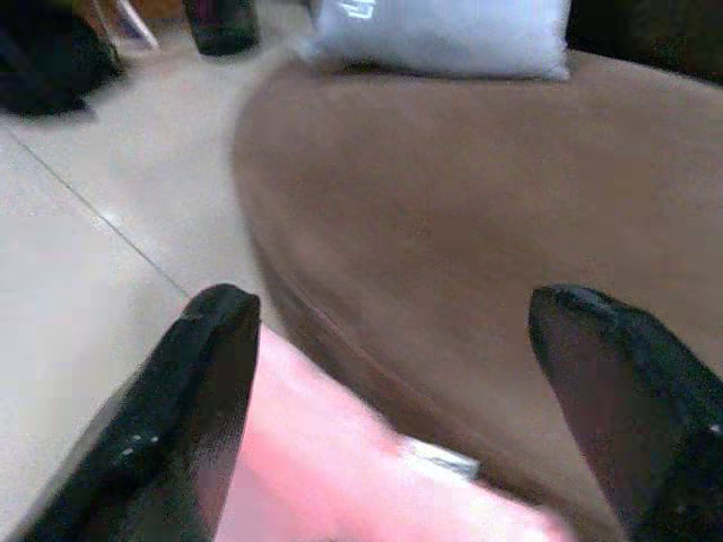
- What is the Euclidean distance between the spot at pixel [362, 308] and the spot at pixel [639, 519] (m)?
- 0.25 meters
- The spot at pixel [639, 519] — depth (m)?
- 0.07 meters
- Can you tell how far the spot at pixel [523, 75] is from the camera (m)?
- 0.46 meters
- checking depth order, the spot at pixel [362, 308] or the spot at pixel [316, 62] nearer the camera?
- The spot at pixel [362, 308]
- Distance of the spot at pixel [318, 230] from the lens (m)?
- 0.34 meters
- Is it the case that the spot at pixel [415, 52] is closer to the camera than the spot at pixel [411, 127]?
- No
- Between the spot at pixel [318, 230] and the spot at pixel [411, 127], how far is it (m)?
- 0.12 meters
